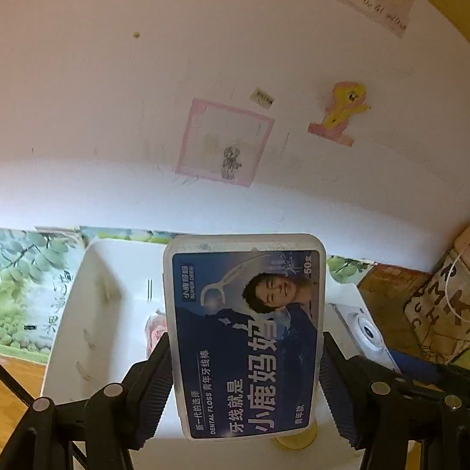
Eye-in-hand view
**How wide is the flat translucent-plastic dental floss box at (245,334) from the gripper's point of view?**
The flat translucent-plastic dental floss box at (245,334): about 6 cm.

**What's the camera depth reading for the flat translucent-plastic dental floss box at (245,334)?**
9 cm from the camera.

